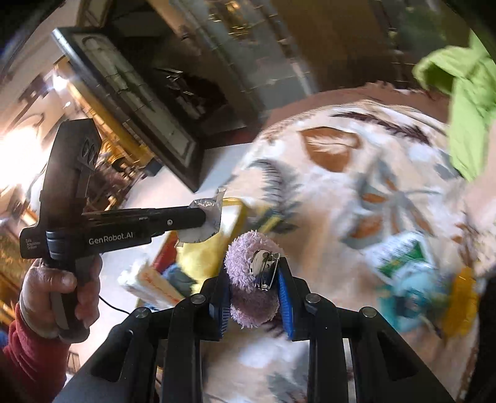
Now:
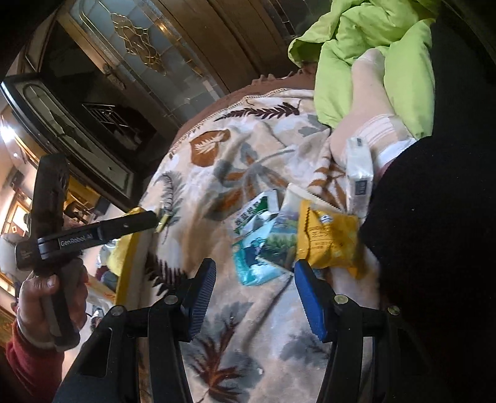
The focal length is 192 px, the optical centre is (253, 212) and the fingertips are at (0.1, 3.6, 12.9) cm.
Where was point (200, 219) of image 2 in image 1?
[333, 240]
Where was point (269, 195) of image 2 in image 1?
[421, 240]
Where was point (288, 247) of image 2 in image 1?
[441, 308]
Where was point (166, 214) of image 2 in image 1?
[277, 217]
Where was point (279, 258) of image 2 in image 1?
[432, 317]
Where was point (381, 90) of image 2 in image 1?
out of view
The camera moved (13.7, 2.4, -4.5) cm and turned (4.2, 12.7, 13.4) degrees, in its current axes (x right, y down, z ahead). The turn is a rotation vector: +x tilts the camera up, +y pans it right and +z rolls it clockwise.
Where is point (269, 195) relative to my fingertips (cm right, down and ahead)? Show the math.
In image 1: (421, 240)
Lens distortion: too large to triangulate
Depth: about 23.8 cm
Right of the camera = (x - centre x) * depth / focal length = (269 - 253) * 23.8 / 192 = 2.0 cm
Down from the camera = (y - centre y) * depth / focal length = (195 - 212) * 23.8 / 192 = -2.1 cm
Offset = (right, down, depth) - fingertips = (2.0, -2.1, 23.8) - (0.1, 3.6, 12.9) = (1.9, -5.7, 10.9) cm
Would closing now pinch that exact spot? no
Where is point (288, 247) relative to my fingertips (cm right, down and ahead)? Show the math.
In image 1: (441, 308)
Lens distortion: too large to triangulate
Depth: about 17.3 cm
Right of the camera = (x - centre x) * depth / focal length = (288 - 253) * 17.3 / 192 = 3.2 cm
Down from the camera = (y - centre y) * depth / focal length = (247 - 212) * 17.3 / 192 = 3.2 cm
Offset = (right, down, depth) - fingertips = (3.2, 3.2, 17.3) - (0.1, 3.6, 12.9) = (3.1, -0.4, 4.4) cm
Would closing now pinch that exact spot? no
